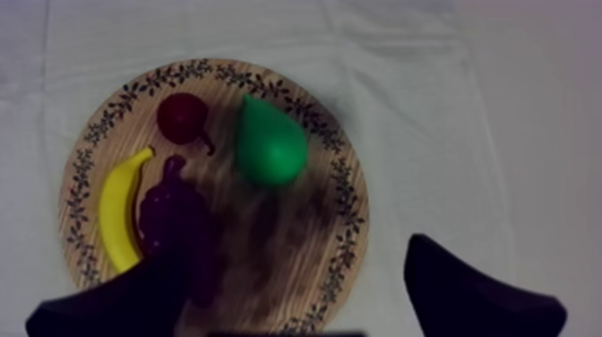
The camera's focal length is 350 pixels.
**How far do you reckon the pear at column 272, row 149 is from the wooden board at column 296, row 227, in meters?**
0.087m.

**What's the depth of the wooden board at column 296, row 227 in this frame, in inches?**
13.0in.

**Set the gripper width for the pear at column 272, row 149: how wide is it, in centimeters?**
6.3cm.

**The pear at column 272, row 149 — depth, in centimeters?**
28.5cm.

